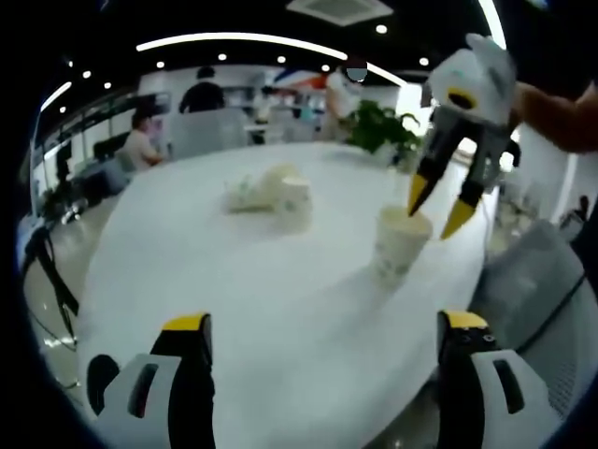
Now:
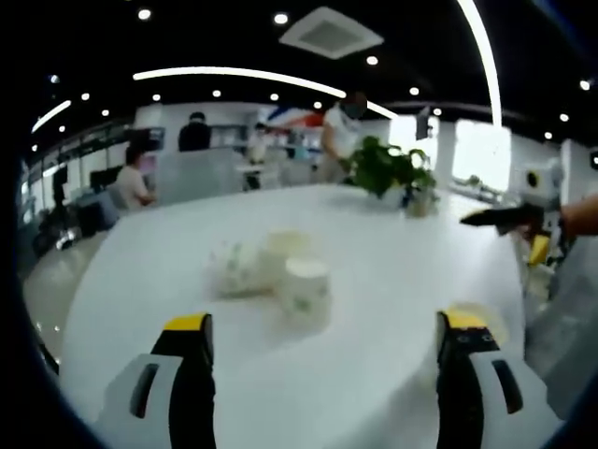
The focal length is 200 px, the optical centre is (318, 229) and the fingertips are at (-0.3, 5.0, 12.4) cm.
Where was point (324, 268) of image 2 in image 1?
[309, 183]
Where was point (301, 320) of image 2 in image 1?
[290, 220]
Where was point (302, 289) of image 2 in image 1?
[291, 196]
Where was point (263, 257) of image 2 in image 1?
[267, 179]
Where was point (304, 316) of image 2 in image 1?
[292, 215]
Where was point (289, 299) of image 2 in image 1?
[282, 207]
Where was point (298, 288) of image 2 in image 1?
[288, 195]
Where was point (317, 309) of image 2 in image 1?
[301, 211]
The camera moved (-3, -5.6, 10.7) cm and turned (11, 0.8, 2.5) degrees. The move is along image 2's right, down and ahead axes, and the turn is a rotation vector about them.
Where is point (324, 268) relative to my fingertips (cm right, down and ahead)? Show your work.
Same point in image 1: (309, 183)
Lens distortion: too large to triangulate
Depth: about 21.9 cm
Right of the camera = (x - centre x) * depth / focal length = (324 - 318) * 21.9 / 200 = 0.7 cm
Down from the camera = (y - centre y) * depth / focal length = (268 - 229) * 21.9 / 200 = 4.3 cm
Offset = (right, down, depth) - fingertips = (0.7, 4.3, 21.9) - (-0.3, 5.0, 12.4) = (1.0, -0.7, 9.5) cm
If I closed now, would that point be between the fingertips? no
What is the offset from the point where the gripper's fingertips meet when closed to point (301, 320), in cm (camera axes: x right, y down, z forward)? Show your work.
Same point in image 1: (290, 220)
Lens distortion: too large to triangulate
Depth: about 22.0 cm
Right of the camera: about -2.1 cm
Down from the camera: about 10.8 cm
Offset = (right, down, depth) - fingertips = (-2.1, 10.8, 22.0) - (-0.3, 5.0, 12.4) = (-1.8, 5.8, 9.6) cm
If I closed now, would that point be between the fingertips? no
